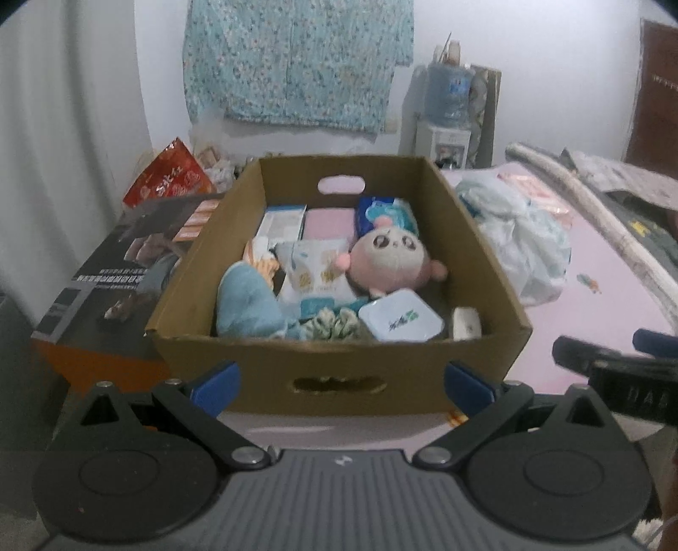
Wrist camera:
Between the brown cardboard box at (340, 364) and the white case at (399, 315), the one that lies farther from the camera is the white case.
The direct distance between the brown cardboard box at (340, 364) and the red bag at (170, 175) works out to 1509 mm.
The range from the camera to the red bag at (170, 175) is 1318 mm.
Relative to the camera, the dark printed carton at (110, 279) sits at a depth of 528 mm.
